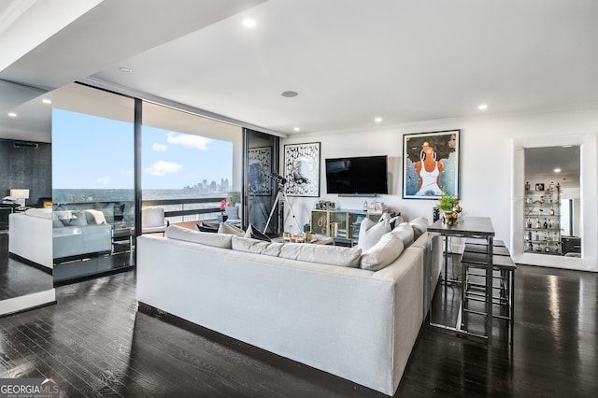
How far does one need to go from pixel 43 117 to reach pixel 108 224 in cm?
153

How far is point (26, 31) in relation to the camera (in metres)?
2.24

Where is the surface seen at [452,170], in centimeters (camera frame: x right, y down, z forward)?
(269, -50, 530)

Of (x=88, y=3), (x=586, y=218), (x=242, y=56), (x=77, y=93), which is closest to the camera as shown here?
(x=88, y=3)

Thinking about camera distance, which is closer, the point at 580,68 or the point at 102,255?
the point at 580,68

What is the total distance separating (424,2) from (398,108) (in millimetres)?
2727

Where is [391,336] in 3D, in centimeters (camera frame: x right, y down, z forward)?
(49, 73, 161)

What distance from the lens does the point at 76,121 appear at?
3.68 m

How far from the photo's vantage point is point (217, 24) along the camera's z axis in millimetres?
2377

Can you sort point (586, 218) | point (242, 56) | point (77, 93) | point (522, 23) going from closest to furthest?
point (522, 23), point (242, 56), point (77, 93), point (586, 218)

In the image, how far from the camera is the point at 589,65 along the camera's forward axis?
10.2ft

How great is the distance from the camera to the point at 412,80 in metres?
3.54

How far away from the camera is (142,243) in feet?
9.33

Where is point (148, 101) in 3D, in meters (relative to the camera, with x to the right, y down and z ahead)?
(-2.12, -1.37, 4.25)

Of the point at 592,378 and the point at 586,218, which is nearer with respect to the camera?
the point at 592,378

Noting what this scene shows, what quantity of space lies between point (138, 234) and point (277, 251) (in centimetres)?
289

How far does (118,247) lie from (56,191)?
1028 mm

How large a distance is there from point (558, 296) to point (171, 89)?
517cm

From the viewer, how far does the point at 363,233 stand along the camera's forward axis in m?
3.09

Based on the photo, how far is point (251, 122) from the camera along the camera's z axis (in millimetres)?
5867

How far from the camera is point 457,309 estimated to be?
2936 mm

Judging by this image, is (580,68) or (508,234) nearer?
(580,68)

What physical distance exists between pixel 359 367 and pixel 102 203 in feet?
12.4
